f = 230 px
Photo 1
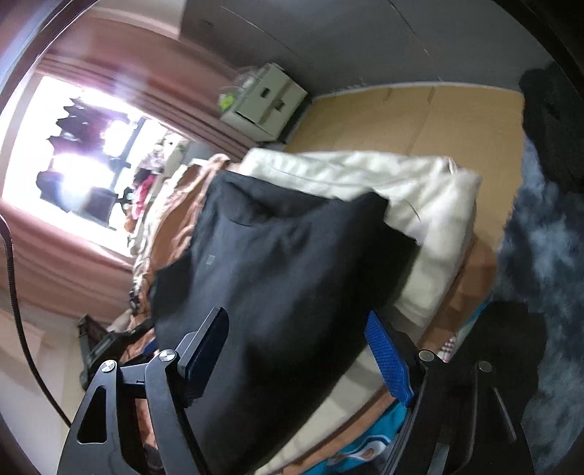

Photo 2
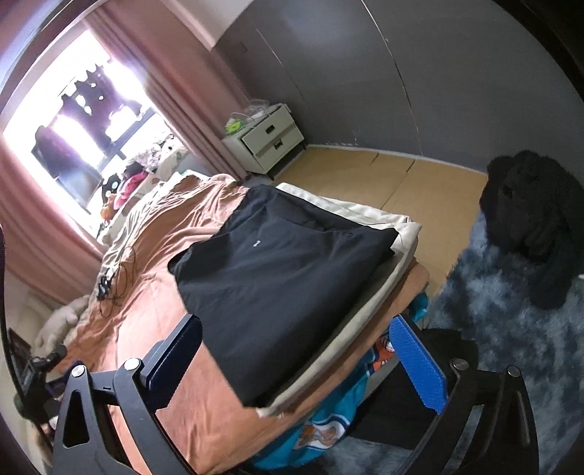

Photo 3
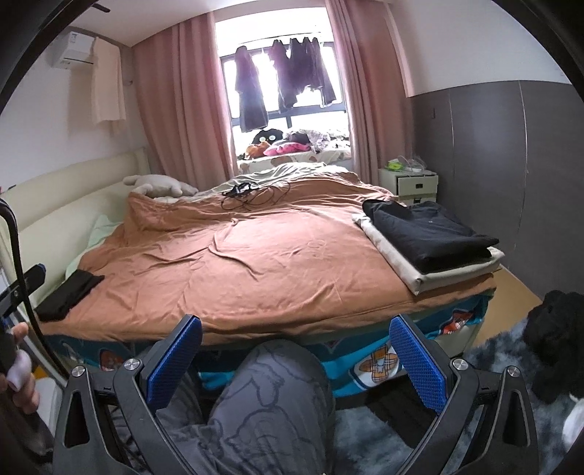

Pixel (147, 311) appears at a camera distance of 19.0 in.
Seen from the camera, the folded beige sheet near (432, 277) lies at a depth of 15.2 in.
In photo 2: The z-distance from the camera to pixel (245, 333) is 9.2 in.
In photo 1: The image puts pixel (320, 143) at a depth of 41.7 in.
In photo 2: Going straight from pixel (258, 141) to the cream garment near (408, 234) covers 52.2 in.
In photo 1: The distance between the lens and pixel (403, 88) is 29.0 in.
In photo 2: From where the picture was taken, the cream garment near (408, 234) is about 10.8 in away.
